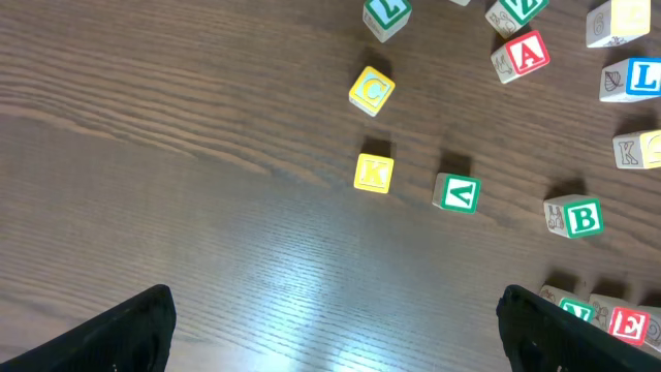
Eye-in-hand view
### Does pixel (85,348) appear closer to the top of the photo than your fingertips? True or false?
False.

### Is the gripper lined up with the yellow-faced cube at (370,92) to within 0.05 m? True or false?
true

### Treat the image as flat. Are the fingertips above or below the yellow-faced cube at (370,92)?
In the image, the fingertips are below the yellow-faced cube at (370,92).

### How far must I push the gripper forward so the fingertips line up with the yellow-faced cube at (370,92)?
Moving straight along its axis, the tool tip reaches the level of the yellow-faced cube at (370,92) after 0.220 m.

